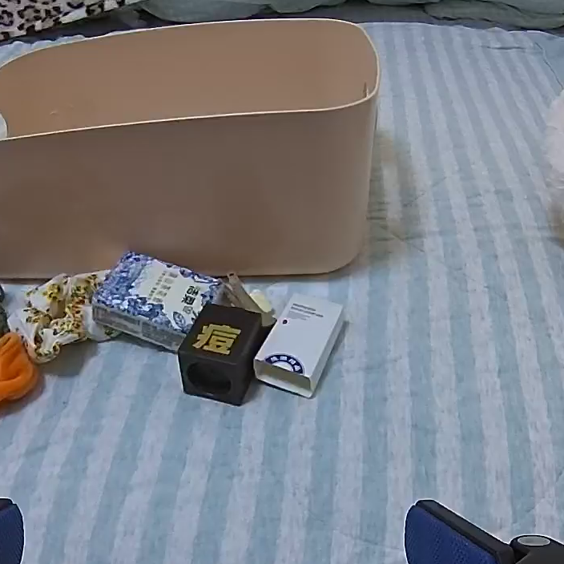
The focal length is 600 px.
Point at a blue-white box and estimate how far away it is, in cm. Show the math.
Pixel: (156, 301)
Opposite edges: (146, 343), (172, 264)
Size in the image = √((172 - 146)² + (343 - 264)²) = 83 px
Real size ≈ 5.0 cm
Depth = focal length × real size / size in the image = 600 × 5.0 / 83 = 36.1 cm
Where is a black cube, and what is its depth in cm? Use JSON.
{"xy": [219, 358], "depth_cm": 29.4}
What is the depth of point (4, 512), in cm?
12.2
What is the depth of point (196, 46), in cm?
43.3
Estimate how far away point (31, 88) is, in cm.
45.3
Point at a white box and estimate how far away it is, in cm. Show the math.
Pixel: (300, 345)
Opposite edges: (271, 330), (330, 356)
Size in the image = √((330 - 271)² + (356 - 330)²) = 64 px
Real size ≈ 3.5 cm
Depth = focal length × real size / size in the image = 600 × 3.5 / 64 = 32.8 cm
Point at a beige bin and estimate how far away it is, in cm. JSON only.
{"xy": [163, 188], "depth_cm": 32.2}
